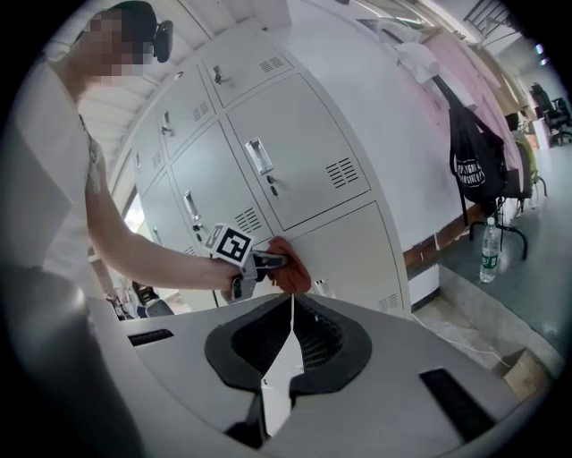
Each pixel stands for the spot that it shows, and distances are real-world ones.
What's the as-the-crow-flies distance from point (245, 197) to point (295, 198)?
Around 14.0 cm.
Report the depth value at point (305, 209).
Maybe 34.4 cm.
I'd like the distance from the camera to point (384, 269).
Close to 33.7 cm.
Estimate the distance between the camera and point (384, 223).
Estimated at 31.5 cm.
